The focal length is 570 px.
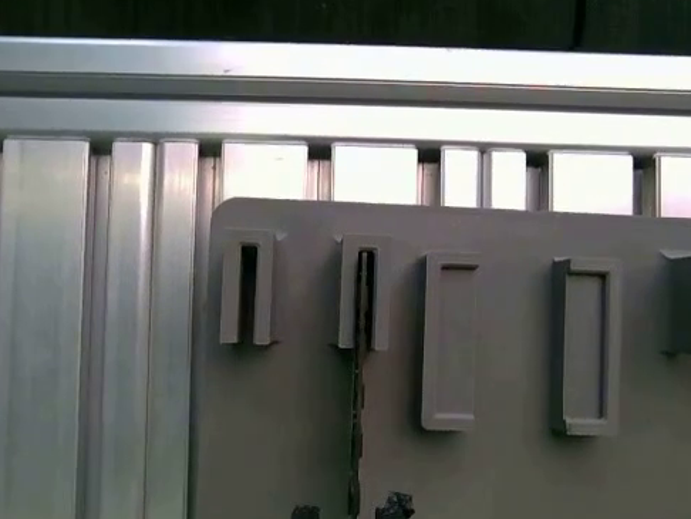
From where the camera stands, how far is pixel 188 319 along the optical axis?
19.5 centimetres

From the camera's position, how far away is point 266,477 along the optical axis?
0.187m

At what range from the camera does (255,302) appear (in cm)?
17.0

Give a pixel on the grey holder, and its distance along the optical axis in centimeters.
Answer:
[498,515], 19.1 centimeters

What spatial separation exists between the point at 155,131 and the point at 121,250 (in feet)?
0.146

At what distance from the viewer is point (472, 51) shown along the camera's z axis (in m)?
0.212

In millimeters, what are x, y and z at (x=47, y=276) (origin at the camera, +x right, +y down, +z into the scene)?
(-106, 6, 193)

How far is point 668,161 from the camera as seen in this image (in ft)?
0.704

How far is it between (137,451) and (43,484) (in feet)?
0.115

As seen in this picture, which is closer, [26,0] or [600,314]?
[600,314]

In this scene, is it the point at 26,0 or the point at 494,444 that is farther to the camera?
the point at 26,0

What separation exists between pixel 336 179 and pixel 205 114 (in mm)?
53

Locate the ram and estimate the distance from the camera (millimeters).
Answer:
(356, 373), 178 millimeters

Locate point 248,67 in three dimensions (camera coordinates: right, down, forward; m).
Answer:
(-0.035, -0.069, 0.205)

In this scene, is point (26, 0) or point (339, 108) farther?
point (26, 0)

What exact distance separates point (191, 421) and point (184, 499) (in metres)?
0.028

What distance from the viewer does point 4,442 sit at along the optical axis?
187 mm

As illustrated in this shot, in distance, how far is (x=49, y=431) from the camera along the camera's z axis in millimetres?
188

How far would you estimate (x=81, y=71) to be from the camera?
200 millimetres
